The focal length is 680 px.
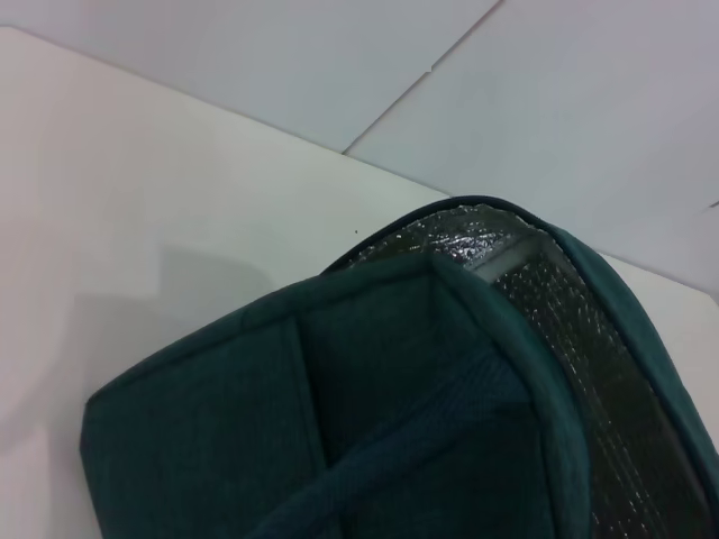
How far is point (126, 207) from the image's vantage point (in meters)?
0.36

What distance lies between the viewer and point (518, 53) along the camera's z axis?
44.6cm

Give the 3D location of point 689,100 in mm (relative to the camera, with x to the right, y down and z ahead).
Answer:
(251, -129, 515)

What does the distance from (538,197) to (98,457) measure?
0.45 metres

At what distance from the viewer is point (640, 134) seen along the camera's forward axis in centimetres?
54.4

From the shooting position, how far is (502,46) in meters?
0.44

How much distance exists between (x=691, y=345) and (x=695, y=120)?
1.051 ft

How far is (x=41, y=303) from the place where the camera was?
30.2cm

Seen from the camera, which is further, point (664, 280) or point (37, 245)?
point (664, 280)

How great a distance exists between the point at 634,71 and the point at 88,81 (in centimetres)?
35.6

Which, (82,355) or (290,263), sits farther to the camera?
(290,263)

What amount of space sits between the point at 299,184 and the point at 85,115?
0.468ft

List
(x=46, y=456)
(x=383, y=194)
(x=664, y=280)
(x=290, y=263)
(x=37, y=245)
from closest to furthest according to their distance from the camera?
(x=46, y=456), (x=37, y=245), (x=290, y=263), (x=383, y=194), (x=664, y=280)

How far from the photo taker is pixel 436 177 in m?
0.56

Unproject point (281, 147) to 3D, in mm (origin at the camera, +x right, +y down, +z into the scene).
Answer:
(-49, -85, 466)

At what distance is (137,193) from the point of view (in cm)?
36.7

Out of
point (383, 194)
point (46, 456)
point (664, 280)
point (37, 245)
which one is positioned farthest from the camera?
point (664, 280)

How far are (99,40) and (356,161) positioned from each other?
0.20m

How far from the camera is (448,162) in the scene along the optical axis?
540 millimetres

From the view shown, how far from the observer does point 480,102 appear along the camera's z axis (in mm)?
481

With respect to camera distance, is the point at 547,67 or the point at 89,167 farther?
the point at 547,67

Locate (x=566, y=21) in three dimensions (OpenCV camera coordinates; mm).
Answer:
(133, -156, 428)

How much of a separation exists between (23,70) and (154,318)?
14.8 cm
